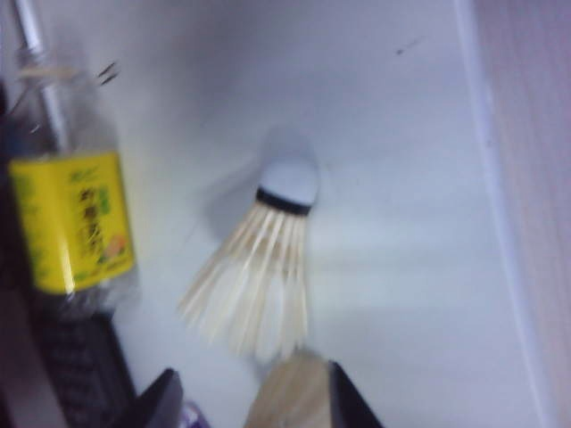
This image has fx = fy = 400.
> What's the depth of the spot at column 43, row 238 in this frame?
25.6 cm
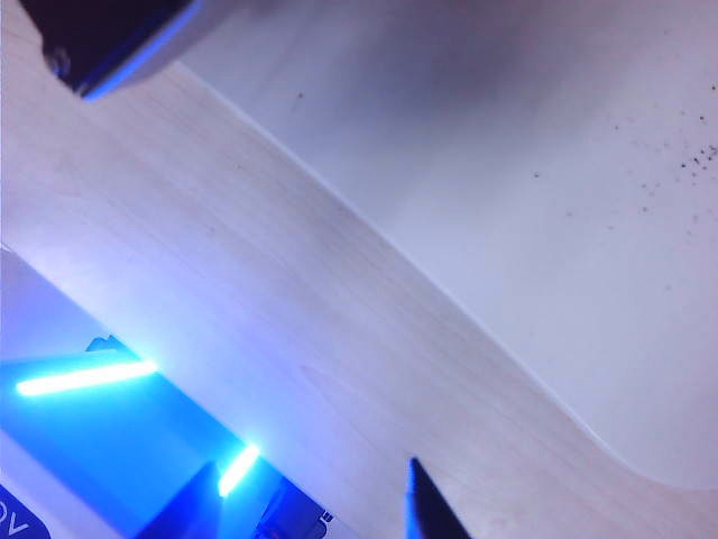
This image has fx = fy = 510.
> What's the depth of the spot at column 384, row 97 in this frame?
23.3 cm
